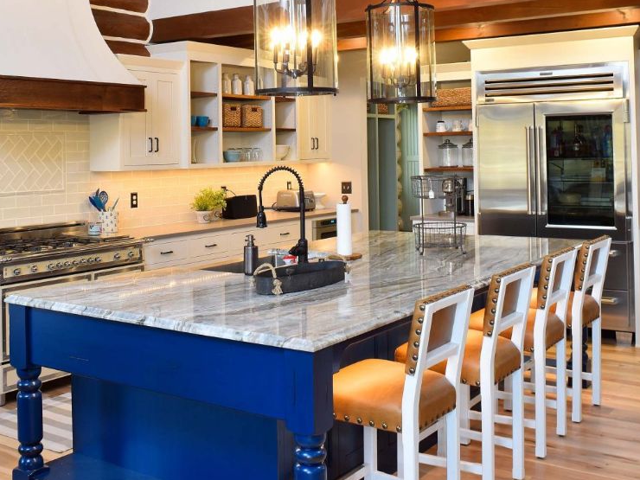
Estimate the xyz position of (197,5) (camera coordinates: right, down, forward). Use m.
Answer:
(-0.97, -1.86, 6.72)

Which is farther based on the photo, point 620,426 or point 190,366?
point 620,426

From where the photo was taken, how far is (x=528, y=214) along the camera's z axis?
280 inches

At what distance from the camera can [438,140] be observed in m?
8.21

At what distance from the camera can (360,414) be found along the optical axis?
316 centimetres

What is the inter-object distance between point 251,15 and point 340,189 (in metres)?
2.86

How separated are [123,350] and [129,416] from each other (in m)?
0.57

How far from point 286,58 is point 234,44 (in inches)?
181

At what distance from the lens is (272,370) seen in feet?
9.25

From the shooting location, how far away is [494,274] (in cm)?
398

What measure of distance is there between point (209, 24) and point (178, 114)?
2.46 feet

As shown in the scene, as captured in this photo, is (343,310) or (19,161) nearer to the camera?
(343,310)

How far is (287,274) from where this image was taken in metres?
3.64

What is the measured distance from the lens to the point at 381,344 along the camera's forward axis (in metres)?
4.04

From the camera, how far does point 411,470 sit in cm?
307

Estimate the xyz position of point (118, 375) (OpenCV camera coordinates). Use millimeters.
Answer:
(-770, 518, 3218)

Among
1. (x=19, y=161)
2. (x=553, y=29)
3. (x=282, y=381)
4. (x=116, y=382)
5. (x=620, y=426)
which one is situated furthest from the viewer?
(x=553, y=29)

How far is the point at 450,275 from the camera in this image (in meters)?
4.06

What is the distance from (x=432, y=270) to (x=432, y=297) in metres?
1.18

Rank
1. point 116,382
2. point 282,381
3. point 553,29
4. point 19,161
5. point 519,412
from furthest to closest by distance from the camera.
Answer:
point 553,29 → point 19,161 → point 519,412 → point 116,382 → point 282,381

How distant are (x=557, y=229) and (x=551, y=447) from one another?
287 cm

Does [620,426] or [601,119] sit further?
[601,119]

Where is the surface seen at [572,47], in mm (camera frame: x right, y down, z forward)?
(1973, -1514, 6816)
